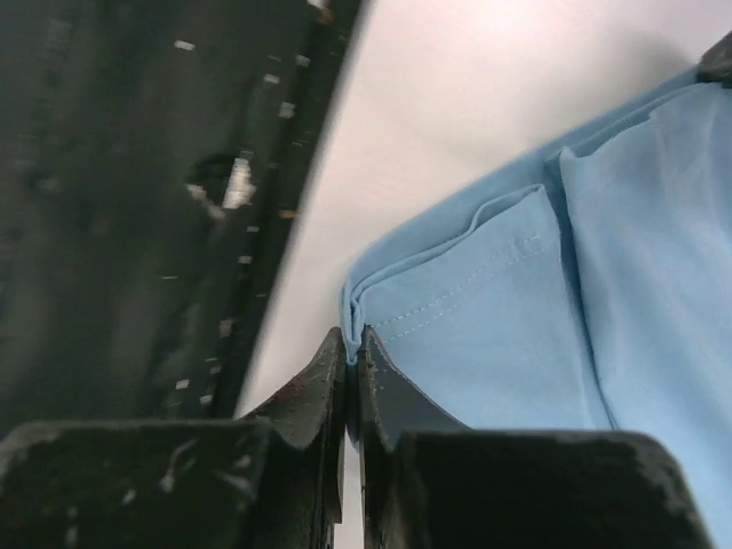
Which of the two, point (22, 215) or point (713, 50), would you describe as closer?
point (22, 215)

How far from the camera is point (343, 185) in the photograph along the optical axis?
15.0 cm

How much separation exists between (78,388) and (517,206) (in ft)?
0.52

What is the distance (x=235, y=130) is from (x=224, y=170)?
0.01 metres

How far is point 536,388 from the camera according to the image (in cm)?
18.5

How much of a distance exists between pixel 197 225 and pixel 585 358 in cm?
16.5

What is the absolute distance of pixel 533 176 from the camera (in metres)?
0.17

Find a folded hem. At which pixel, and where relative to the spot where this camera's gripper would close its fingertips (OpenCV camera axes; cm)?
(480, 309), offset (4.8, -0.8, 2.3)

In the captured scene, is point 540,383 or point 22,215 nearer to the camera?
point 22,215

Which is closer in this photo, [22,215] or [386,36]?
[22,215]

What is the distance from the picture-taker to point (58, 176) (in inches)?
4.65

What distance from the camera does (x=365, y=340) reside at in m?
0.13

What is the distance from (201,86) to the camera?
0.420ft

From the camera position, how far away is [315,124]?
14.3 centimetres

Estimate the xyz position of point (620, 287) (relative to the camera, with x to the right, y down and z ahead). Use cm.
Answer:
(11.0, 0.4, 19.2)

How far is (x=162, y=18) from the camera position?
0.398 feet

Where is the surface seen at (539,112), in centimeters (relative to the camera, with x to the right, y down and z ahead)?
(6.7, -6.4, 17.2)

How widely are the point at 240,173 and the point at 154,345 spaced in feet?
0.19
